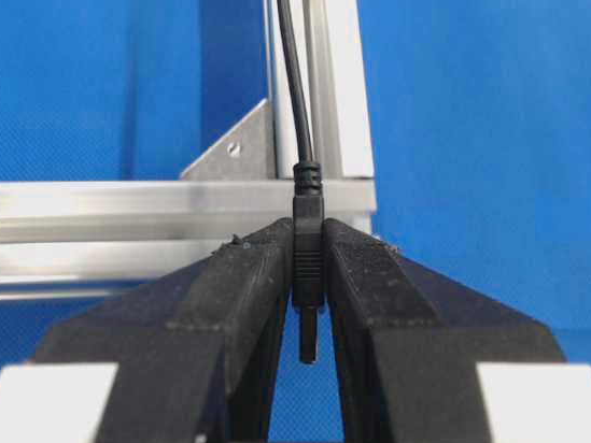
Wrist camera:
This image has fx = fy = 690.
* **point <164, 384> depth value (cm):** 6.7
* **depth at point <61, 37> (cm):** 24.7
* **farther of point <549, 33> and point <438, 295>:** point <549, 33>
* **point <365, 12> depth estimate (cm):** 27.0
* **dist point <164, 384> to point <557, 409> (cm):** 3.7
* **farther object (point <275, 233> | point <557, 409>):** point <275, 233>
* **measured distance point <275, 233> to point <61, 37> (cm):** 15.2
